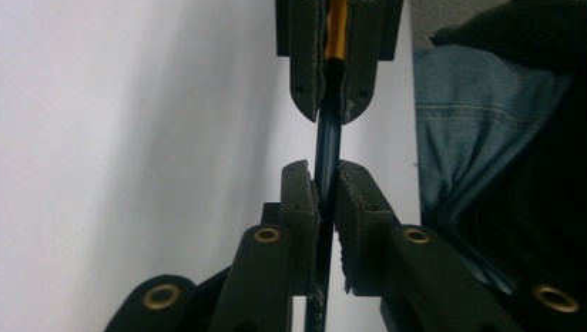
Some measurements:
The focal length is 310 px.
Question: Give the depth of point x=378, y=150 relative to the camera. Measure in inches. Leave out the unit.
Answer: 7.7

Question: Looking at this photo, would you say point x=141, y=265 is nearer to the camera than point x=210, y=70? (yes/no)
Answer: yes

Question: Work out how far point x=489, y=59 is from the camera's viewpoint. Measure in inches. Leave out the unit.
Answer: 12.3

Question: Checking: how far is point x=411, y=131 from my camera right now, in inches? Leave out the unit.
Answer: 7.9

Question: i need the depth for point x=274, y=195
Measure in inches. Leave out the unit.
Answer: 7.4

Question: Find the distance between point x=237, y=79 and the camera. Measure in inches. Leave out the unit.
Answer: 8.2

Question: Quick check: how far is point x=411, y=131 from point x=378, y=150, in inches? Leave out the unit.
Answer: 1.0

